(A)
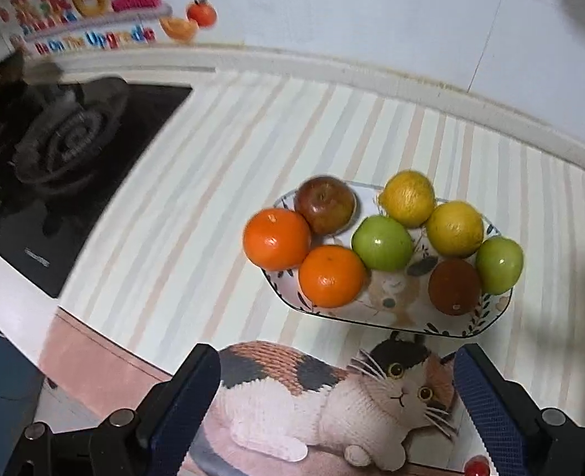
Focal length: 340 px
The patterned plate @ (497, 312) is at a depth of 0.299 m.
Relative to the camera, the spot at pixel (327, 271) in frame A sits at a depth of 0.306 m.
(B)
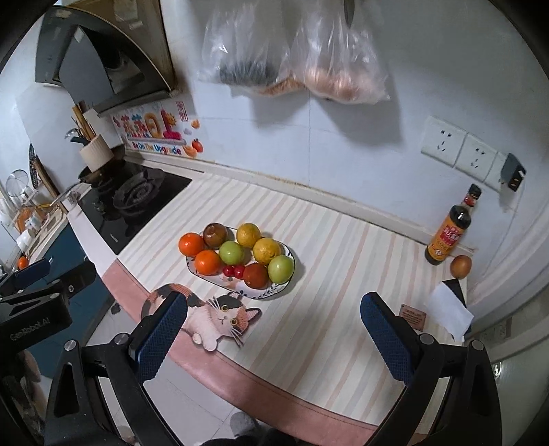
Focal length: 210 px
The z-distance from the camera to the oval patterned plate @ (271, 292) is 0.443 m.
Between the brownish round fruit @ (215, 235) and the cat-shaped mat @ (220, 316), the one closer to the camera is the cat-shaped mat.
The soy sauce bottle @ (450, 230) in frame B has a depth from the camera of 0.366 m.
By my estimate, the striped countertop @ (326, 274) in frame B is 0.479 m from the camera.
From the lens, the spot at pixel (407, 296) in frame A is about 0.338 m away.
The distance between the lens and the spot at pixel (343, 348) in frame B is 0.366 m.
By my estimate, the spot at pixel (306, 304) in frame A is 0.330 m from the camera.
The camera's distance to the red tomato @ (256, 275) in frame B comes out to 0.430 m.
